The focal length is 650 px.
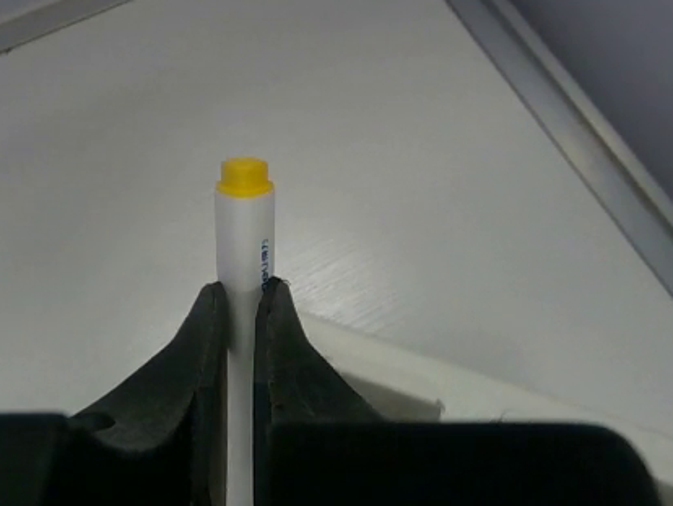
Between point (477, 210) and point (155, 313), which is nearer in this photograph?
point (155, 313)

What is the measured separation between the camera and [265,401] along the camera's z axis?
0.08 meters

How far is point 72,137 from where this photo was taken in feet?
1.29

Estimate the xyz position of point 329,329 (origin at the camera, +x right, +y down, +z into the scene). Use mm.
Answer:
(-3, 27, 232)

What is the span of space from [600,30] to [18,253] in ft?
1.30

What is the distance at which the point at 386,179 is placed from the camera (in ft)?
1.32

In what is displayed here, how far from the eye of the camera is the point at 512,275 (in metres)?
0.39

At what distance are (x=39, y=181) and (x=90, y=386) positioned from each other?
13.2 cm

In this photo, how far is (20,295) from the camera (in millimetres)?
356

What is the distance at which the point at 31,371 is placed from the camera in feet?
1.12

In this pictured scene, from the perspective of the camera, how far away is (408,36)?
440mm

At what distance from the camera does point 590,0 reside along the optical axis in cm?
42.8

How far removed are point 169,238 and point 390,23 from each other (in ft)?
0.70

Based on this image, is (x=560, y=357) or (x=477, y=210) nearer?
(x=560, y=357)

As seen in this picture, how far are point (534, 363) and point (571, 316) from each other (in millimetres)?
37

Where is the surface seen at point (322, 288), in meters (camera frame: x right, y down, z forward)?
(-0.009, 0.020, 0.374)

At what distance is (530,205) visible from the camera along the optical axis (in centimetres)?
40.4

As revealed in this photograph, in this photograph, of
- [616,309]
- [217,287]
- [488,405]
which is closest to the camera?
[217,287]

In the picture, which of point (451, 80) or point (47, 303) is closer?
point (47, 303)

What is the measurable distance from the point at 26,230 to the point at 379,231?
21.2 cm

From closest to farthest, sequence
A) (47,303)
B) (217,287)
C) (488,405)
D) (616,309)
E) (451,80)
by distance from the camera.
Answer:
(217,287) → (488,405) → (47,303) → (616,309) → (451,80)

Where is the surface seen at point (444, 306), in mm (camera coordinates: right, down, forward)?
(61, 30, 377)

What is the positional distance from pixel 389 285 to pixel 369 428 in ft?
1.13
